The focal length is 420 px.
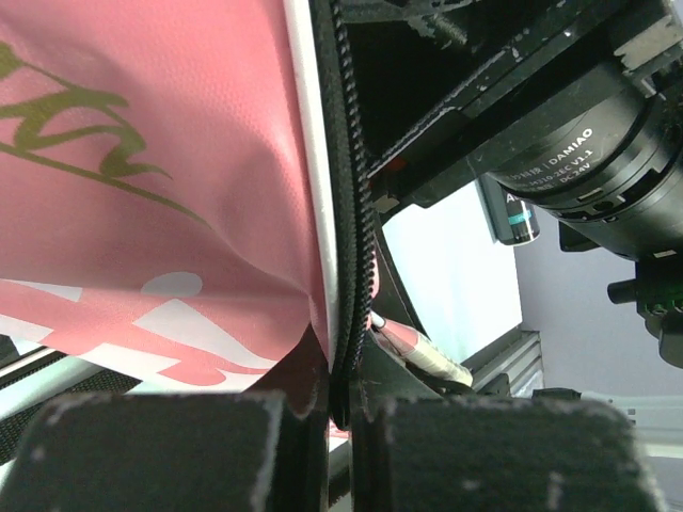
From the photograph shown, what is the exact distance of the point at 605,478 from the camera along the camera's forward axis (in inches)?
1.18

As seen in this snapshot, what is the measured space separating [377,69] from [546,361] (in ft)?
2.796

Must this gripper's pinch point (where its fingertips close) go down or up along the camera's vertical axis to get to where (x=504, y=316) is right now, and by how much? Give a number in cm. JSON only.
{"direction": "down", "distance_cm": 8.0}

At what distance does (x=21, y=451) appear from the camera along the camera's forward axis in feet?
0.104

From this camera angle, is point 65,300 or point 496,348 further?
point 496,348

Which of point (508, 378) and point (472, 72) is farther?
point (508, 378)

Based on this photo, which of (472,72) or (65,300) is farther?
(65,300)

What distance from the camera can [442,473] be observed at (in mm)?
30

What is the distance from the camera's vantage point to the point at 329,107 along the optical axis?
0.077 m

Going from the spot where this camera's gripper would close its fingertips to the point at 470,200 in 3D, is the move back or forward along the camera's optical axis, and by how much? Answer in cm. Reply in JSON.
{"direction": "forward", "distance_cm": 48.6}

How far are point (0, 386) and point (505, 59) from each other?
0.240 meters

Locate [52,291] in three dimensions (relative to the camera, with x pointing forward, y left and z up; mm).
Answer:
(188, 133, -15)

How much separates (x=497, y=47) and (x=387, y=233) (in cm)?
36.2

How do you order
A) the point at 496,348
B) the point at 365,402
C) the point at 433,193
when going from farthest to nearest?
1. the point at 496,348
2. the point at 433,193
3. the point at 365,402

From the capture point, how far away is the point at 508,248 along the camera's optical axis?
748 mm

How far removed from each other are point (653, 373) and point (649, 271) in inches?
27.88

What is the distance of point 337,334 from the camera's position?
0.093 meters

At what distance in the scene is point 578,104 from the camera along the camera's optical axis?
0.099m

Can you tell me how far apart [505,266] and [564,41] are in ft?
2.250

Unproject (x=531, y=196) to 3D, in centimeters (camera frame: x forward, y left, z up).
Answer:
(15.2, -6.8, 2.3)

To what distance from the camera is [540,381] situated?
0.817m

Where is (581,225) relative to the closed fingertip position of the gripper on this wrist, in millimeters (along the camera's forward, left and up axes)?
(13, -94, 31)

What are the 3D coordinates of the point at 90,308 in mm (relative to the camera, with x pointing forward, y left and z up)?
(193, 119, -23)

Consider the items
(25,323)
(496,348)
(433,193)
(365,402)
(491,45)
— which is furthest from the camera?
(496,348)

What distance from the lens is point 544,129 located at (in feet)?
0.349

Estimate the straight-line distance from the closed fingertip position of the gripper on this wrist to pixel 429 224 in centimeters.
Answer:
40.2
